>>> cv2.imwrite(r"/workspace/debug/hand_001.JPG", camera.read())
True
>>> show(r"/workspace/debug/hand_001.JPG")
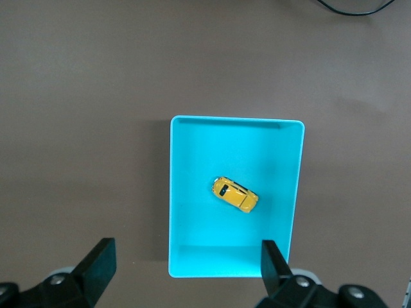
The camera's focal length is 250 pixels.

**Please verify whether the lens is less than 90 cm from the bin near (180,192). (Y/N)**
Y

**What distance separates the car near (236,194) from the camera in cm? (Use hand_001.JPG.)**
Its depth is about 53.8 cm.

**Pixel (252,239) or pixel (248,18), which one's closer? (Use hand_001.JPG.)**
Pixel (248,18) is nearer the lens.

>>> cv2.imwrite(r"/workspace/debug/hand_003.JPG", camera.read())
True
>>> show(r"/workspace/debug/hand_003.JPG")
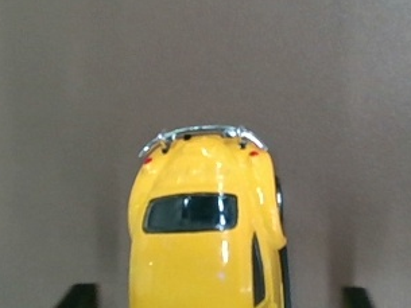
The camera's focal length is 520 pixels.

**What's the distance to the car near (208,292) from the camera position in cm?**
12.6 cm from the camera.

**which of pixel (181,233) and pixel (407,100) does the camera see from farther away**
Pixel (407,100) is further away.

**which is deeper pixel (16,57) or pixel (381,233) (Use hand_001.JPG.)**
Pixel (381,233), by depth.

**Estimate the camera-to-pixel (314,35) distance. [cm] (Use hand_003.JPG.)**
Roughly 16.2 cm.

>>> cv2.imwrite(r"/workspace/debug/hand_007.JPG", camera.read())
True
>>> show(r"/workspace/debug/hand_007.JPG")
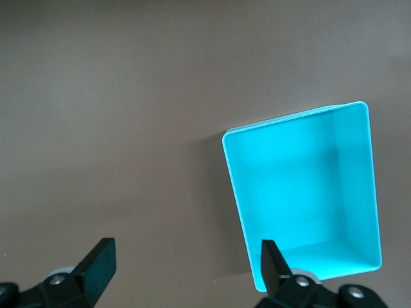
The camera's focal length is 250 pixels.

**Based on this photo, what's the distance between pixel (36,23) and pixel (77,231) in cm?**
Best guess: 43.7 cm.

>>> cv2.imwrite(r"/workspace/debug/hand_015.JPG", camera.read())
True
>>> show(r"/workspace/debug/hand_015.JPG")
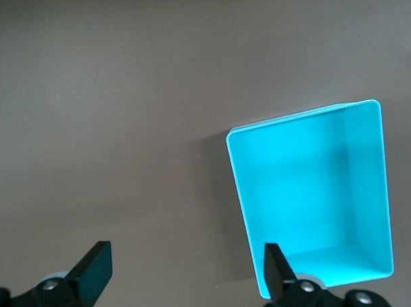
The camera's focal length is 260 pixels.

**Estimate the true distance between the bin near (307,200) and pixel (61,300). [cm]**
It comes to 51.0 cm.

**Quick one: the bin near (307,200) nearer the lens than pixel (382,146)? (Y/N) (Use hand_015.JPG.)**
N

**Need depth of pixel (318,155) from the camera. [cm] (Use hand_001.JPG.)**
It's 56.4 cm away.

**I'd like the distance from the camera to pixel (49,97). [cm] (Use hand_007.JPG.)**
Estimated at 49.5 cm.

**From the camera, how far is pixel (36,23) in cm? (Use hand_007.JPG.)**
Its depth is about 46.4 cm.

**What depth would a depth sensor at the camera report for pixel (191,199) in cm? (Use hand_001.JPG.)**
Around 56.9 cm.

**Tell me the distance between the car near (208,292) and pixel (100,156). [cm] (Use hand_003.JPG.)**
I'd say 7.3 cm.

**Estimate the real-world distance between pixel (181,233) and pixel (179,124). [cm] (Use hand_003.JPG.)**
Estimated: 5.5 cm.

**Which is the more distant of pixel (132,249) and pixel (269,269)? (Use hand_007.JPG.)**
Pixel (132,249), it's more distant.

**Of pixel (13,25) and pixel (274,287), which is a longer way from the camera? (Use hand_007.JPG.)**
pixel (13,25)

